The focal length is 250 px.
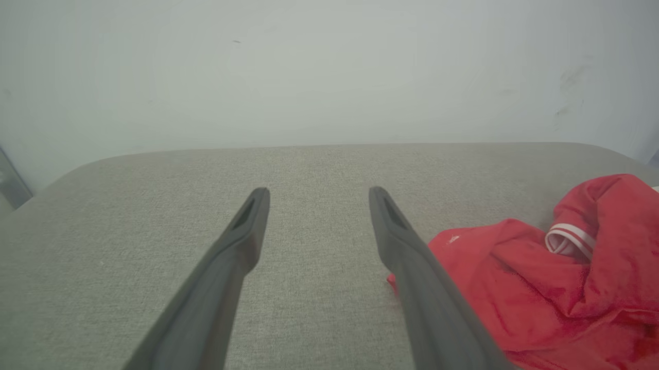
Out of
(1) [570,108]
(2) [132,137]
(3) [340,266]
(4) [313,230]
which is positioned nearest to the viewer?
(3) [340,266]

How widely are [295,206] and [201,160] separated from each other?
210mm

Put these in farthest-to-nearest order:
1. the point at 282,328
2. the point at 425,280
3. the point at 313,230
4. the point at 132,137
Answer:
the point at 132,137, the point at 313,230, the point at 282,328, the point at 425,280

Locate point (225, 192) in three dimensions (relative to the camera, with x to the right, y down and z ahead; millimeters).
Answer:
(-130, 20, 324)

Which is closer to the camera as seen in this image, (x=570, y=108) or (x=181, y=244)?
(x=181, y=244)

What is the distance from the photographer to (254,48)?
0.516 m

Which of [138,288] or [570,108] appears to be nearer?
[138,288]

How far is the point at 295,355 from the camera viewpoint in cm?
17.6

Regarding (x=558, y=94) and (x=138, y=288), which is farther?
(x=558, y=94)

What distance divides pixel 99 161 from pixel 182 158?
16.3 cm

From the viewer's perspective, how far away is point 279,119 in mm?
600

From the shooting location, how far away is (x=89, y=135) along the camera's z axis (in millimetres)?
571

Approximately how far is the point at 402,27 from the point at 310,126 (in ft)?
0.963

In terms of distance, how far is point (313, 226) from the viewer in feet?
0.902

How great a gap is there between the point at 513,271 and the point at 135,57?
70.6 cm

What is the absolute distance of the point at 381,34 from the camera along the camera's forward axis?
528 millimetres

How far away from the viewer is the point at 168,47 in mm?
497

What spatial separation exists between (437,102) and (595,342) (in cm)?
55.2

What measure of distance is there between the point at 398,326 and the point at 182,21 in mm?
607

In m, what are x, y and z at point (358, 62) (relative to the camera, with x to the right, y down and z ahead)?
(0.069, -0.254, 0.553)

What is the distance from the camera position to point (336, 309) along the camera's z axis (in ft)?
0.662

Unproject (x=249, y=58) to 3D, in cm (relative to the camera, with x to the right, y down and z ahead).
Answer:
(-16.1, -25.1, 52.4)

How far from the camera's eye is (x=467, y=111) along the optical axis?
643mm
